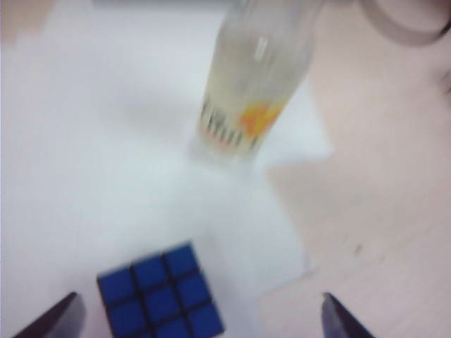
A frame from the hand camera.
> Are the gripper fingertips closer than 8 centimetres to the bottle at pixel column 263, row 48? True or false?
False.
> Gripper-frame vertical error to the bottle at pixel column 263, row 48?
5.1 centimetres up.
